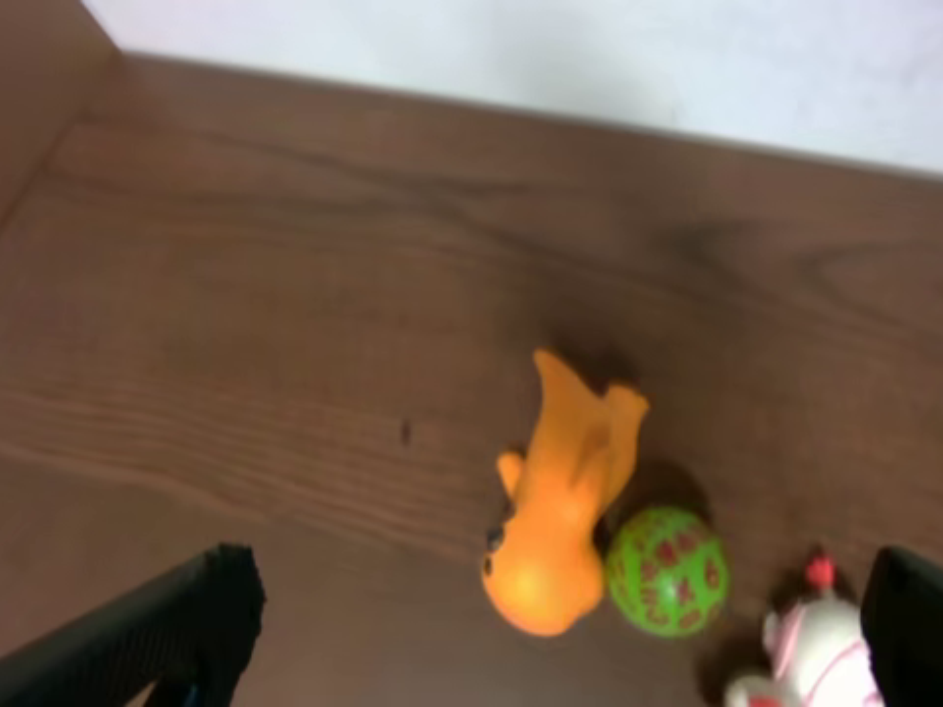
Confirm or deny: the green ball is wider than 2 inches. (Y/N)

Y

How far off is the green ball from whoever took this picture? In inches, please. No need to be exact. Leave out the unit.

13

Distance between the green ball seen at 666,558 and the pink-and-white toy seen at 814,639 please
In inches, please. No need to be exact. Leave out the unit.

3

